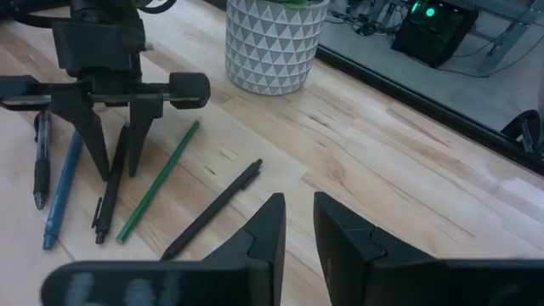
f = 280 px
Question: Which way should the gripper drift, right or left, to steer clear of the black pen at (106, 204)?
Answer: Right

Question: In a selfie-style mirrored version of this photo, is the black pen at (106, 204) on the right side?
Answer: Yes

Question: If the camera pans right, does the green pencil at (137, 215) leave the frame later or earlier than whatever is at the centre right now?
Answer: Earlier

